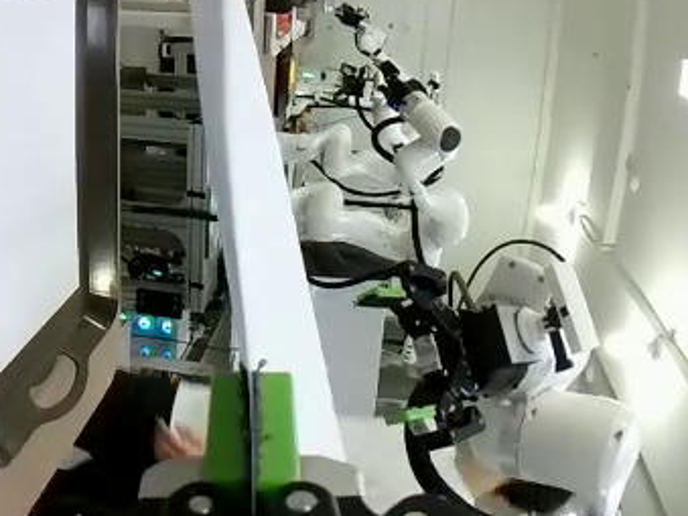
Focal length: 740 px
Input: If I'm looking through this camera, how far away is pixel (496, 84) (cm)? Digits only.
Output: 525
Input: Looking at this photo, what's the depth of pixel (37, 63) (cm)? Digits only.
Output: 54
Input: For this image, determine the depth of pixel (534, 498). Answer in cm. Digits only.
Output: 71
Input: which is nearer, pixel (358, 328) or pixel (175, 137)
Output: pixel (175, 137)
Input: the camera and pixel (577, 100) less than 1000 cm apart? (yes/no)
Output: Yes
